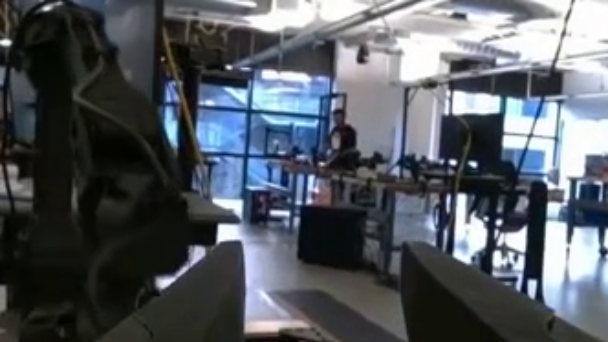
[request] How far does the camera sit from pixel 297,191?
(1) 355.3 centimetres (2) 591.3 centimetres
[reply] 2
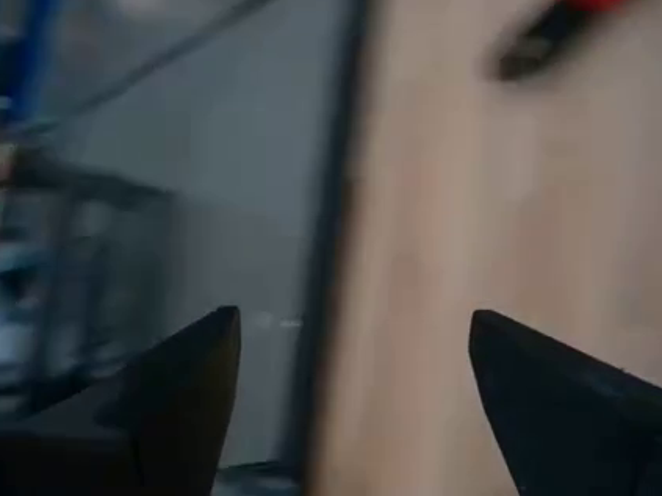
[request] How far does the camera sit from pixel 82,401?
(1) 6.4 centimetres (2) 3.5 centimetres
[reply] 1
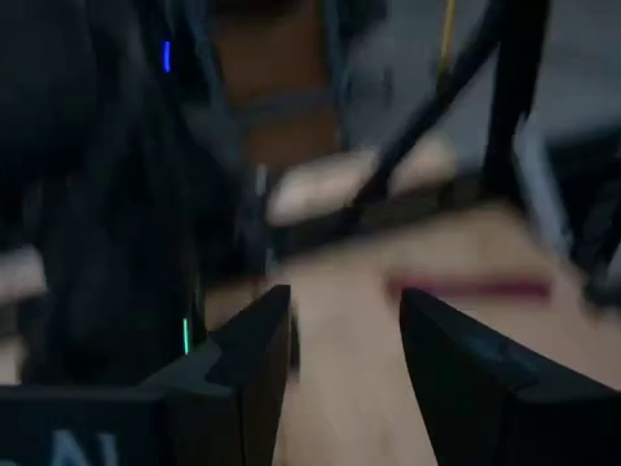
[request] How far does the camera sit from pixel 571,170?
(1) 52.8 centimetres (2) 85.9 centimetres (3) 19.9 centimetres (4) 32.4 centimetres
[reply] 1
